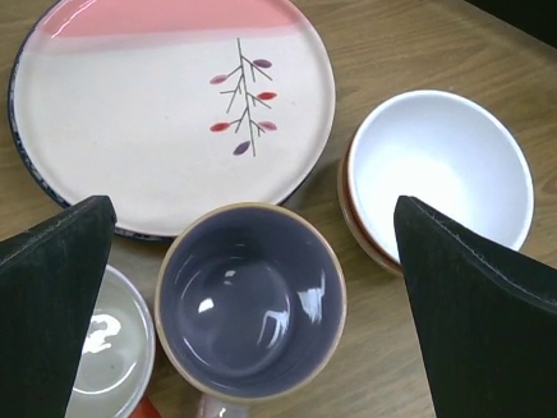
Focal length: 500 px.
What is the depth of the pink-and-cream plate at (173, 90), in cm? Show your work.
Real size: about 21.1 cm
Edge pixels: (18, 147), (323, 45)
Size in the image = sqrt((323 - 18)^2 + (147 - 45)^2) = 322 px
Depth = focal length * real size / size in the image = 500 * 21.1 / 322 = 32.8 cm
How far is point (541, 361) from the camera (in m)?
0.070
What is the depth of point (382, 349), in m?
0.331
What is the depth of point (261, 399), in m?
0.203
